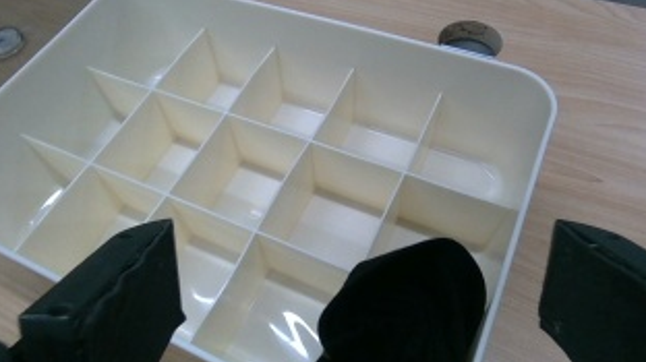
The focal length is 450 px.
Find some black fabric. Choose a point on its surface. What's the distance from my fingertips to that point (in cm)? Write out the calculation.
Where the fingertips would meet: pixel (357, 238), depth ≈ 11.2 cm
Black fabric: pixel (400, 319), depth ≈ 18.7 cm
Forward = object depth − fingertip depth = 18.7 − 11.2 = 7.5 cm
Right of the fingertips ≈ 2.4 cm
Down from the fingertips ≈ 3.8 cm
Distance = √(forward² + right² + down²) = √(7.5² + 2.4² + 3.8²) = 8.7 cm
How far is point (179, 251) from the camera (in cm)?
27.9
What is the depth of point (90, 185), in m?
0.268
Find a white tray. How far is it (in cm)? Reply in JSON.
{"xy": [206, 154], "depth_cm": 26.7}
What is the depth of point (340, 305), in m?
0.189
